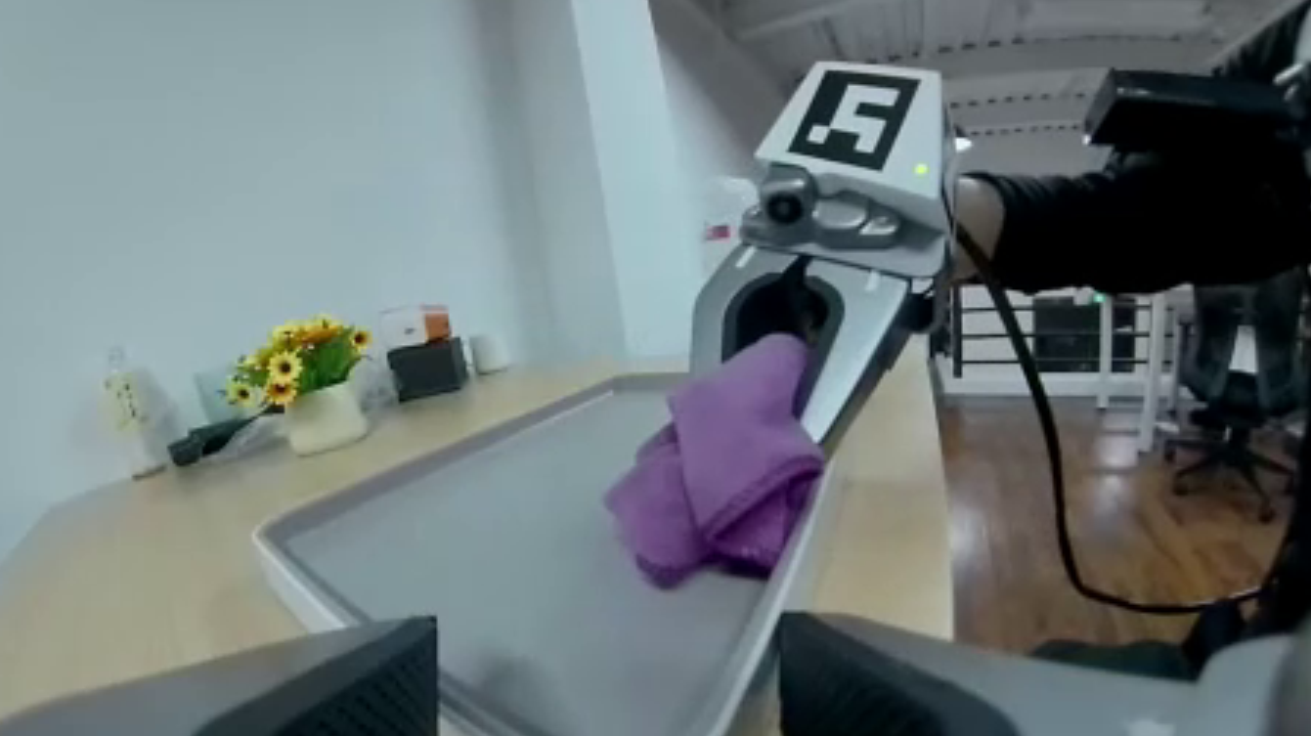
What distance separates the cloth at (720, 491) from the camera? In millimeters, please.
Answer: I'd say 132 millimeters.
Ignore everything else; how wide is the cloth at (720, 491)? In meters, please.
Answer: About 0.052 meters across.
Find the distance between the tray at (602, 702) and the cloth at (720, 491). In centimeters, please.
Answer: Close to 6.9 centimeters.
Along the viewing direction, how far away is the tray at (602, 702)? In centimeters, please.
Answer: Around 10.6 centimeters.
